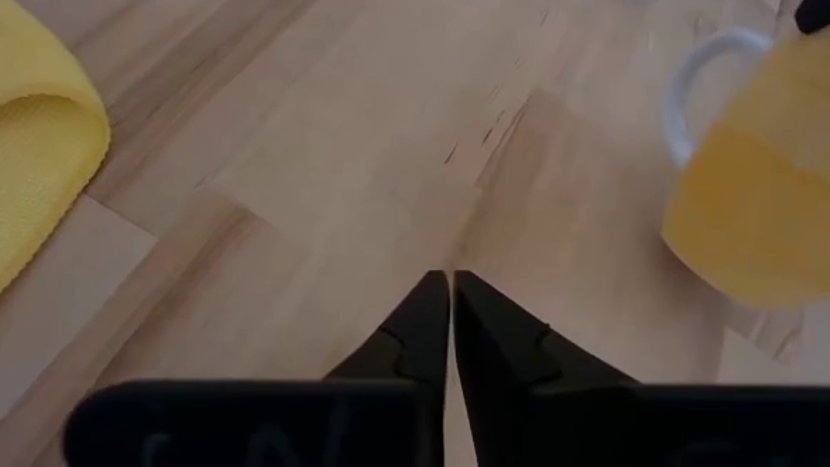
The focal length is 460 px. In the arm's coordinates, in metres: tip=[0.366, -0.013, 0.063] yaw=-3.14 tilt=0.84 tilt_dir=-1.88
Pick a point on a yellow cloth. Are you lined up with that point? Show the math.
Yellow cloth: at (34, 121)
Where the gripper would land if it went straight down: (383, 344)
Gap right in the image: about -0.122 m
Gap up in the image: about 0.060 m
Image right, in the arm's axes = (cos(yaw), sin(yaw)) = (cos(-3.14), sin(-3.14)) = (-1.000, -0.002)
Image up, in the arm's axes = (-sin(yaw), cos(yaw)) = (0.002, -1.000)
Move = gap right * image right + gap up * image up = -0.122 * (-1.000, -0.002) + 0.060 * (0.002, -1.000) = (0.122, -0.060) m
Goal = tip + move = (0.366, -0.013) + (0.122, -0.060) = (0.488, -0.073) m
Length of the move = sqrt(0.122^2 + (-0.060)^2) = 0.136 m
Lined up (within 0.02 m)? 0.136 >= 0.02, so no
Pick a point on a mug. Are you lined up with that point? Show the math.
Mug: at (763, 213)
Where the gripper would land if it went straight down: (383, 344)
Gap right in the image: about 0.128 m
Gap up in the image: about 0.045 m
Image right, in the arm's axes = (cos(yaw), sin(yaw)) = (cos(-3.14), sin(-3.14)) = (-1.000, -0.002)
Image up, in the arm's axes = (-sin(yaw), cos(yaw)) = (0.002, -1.000)
Move = gap right * image right + gap up * image up = 0.128 * (-1.000, -0.002) + 0.045 * (0.002, -1.000) = (-0.128, -0.045) m
Goal = tip + move = (0.366, -0.013) + (-0.128, -0.045) = (0.238, -0.058) m
Length of the move = sqrt((-0.128)^2 + (-0.045)^2) = 0.136 m
Lined up (within 0.02 m)? 0.136 >= 0.02, so no
